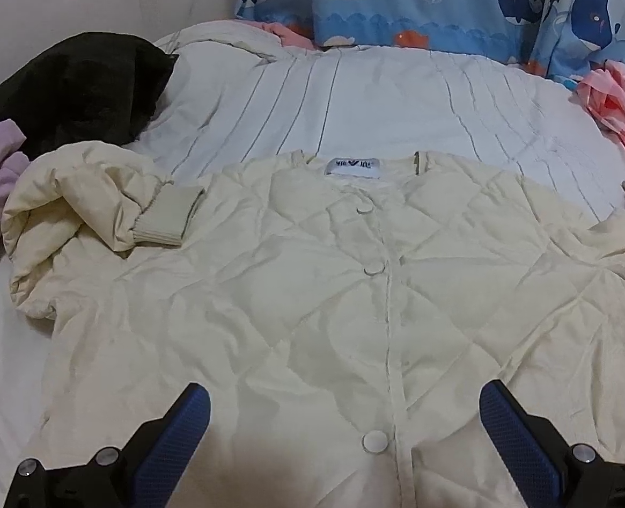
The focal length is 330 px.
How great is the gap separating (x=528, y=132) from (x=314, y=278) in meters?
0.50

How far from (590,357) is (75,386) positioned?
0.39m

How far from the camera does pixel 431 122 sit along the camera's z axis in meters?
0.50

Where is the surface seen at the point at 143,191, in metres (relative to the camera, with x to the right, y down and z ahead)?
(-0.176, -0.069, 0.309)

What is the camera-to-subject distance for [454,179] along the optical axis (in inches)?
14.24

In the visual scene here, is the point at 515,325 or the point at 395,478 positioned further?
the point at 515,325

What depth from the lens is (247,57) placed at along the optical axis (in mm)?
686

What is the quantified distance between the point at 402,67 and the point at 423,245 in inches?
22.72

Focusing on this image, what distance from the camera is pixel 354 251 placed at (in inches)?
10.95

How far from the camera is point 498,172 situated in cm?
37.3

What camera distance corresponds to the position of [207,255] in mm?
289

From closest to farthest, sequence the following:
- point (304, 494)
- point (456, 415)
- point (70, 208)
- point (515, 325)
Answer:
point (304, 494) < point (456, 415) < point (515, 325) < point (70, 208)

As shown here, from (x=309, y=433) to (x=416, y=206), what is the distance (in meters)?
0.24

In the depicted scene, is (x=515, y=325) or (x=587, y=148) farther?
(x=587, y=148)

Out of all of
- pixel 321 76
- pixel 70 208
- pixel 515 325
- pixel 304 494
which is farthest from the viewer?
pixel 321 76

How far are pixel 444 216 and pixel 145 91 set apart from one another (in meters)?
0.55

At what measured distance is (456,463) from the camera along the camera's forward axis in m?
0.15

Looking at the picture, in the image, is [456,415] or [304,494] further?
[456,415]

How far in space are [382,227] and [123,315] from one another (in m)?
0.24

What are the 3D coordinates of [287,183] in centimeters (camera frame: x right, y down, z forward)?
(-2.9, -7.9, 36.6)

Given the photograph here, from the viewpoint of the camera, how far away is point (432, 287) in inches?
9.69

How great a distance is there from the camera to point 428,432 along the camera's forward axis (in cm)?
17.0

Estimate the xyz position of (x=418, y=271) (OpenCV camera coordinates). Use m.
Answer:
(0.086, 0.013, 0.259)
